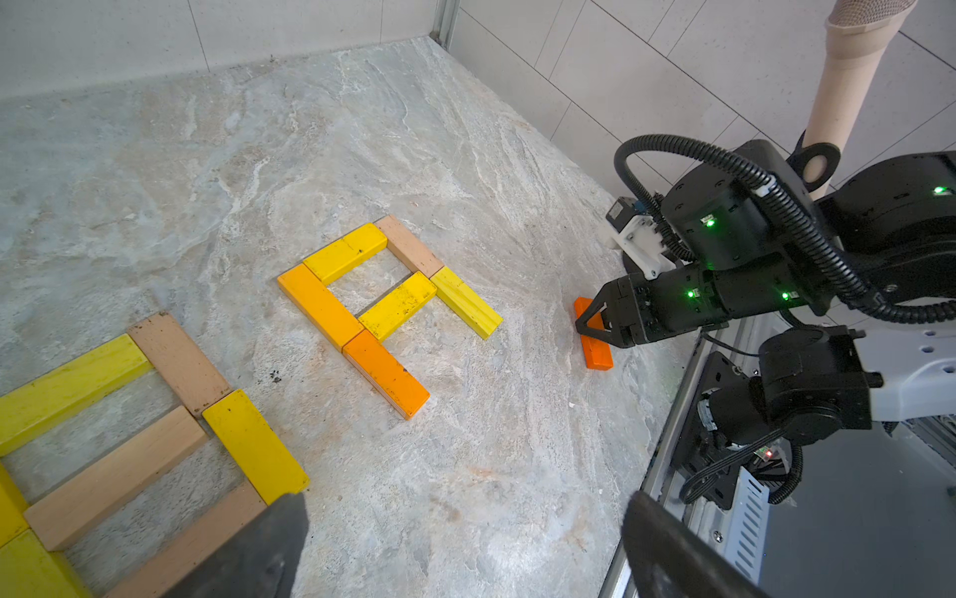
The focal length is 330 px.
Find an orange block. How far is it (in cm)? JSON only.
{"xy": [363, 352], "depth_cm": 30.7}
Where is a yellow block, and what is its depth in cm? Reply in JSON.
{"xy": [257, 449], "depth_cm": 24.7}
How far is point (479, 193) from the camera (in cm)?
48.4
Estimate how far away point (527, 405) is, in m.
0.347
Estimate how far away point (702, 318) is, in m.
0.304
